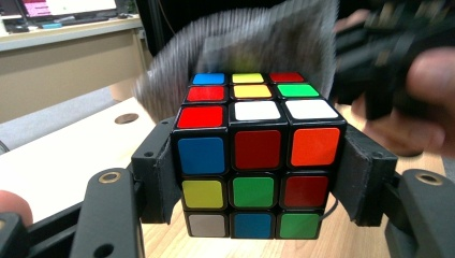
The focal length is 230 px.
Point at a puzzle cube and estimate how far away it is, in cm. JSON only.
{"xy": [257, 156], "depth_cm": 8.2}
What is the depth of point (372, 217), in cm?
7.6
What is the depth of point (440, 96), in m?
0.12
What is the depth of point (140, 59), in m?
1.85
